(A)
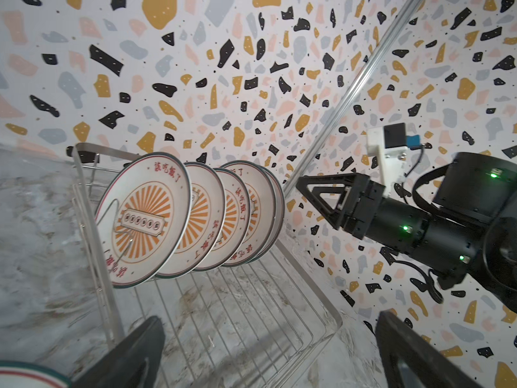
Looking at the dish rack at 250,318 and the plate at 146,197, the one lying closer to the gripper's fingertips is the plate.
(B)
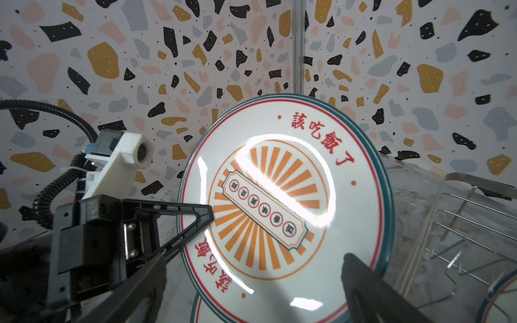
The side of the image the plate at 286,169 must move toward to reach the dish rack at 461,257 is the right.
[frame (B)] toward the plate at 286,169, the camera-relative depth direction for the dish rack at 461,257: closer
